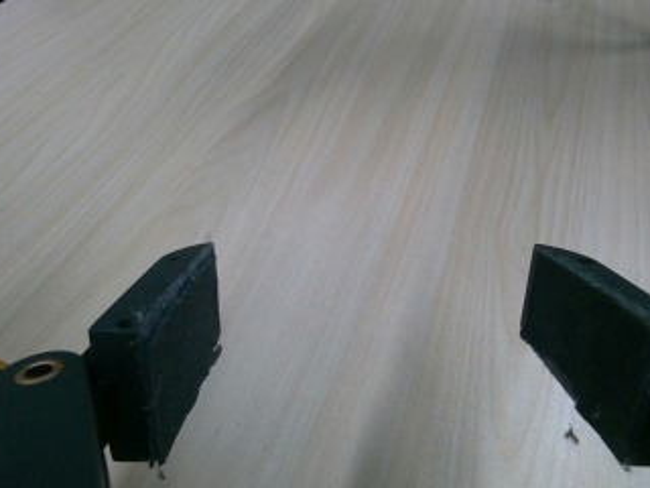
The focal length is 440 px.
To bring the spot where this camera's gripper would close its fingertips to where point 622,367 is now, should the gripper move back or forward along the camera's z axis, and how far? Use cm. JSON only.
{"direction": "back", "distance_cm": 4.2}

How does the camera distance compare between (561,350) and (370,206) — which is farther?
(370,206)

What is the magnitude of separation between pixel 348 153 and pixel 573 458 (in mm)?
184

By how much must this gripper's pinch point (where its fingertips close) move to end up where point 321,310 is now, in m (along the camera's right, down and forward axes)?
(-0.013, 0.022, 0.084)

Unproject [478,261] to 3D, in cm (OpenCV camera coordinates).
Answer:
(7.2, 0.8, 20.7)

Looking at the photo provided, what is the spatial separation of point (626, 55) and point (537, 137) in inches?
4.63

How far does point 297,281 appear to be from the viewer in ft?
0.683

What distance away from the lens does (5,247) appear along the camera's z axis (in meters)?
0.238

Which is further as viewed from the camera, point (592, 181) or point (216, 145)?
point (216, 145)

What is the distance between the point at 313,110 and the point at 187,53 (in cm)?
13.4

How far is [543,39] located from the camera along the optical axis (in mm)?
322

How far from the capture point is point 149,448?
0.232ft

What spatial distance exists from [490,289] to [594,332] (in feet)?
0.396

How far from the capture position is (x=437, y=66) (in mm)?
311

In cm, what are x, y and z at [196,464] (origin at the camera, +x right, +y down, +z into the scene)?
(-4.7, 8.1, 16.2)

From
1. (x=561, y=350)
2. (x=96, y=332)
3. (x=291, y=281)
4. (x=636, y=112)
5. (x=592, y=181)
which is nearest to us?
(x=96, y=332)

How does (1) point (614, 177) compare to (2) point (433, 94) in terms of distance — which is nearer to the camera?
(1) point (614, 177)

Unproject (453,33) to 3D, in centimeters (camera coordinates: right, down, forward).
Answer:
(10.0, -16.3, 33.8)

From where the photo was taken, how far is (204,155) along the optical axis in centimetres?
27.1

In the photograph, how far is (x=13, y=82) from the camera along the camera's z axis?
1.139 ft

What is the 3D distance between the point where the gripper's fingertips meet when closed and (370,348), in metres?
0.080

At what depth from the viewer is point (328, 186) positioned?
0.246m

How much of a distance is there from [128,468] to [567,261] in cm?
16.3

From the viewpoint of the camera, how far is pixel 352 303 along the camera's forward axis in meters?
0.198

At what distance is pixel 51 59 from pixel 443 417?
40.0cm

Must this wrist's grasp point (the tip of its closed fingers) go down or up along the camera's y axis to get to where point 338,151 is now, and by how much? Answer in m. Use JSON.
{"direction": "up", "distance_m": 0.063}

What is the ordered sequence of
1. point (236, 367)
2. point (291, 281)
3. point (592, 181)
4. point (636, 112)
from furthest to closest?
1. point (636, 112)
2. point (592, 181)
3. point (291, 281)
4. point (236, 367)
